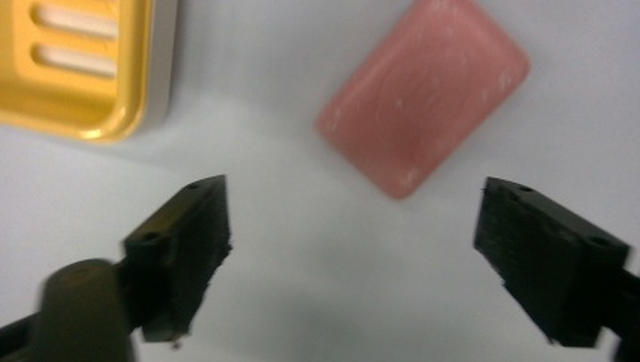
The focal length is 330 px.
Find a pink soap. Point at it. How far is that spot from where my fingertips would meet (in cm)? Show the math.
Where the fingertips would meet: pixel (345, 199), depth ≈ 11.2 cm
Pink soap: pixel (423, 94), depth ≈ 12.8 cm
Forward = object depth − fingertip depth = 12.8 − 11.2 = 1.6 cm
Right of the fingertips ≈ 3.2 cm
Down from the fingertips ≈ -4.0 cm
Distance = √(forward² + right² + down²) = √(1.6² + 3.2² + (-4.0)²) = 5.4 cm
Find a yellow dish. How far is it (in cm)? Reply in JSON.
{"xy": [76, 68], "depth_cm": 15.3}
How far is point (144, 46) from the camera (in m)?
0.128
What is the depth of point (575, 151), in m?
0.158
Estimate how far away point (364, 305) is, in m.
0.186
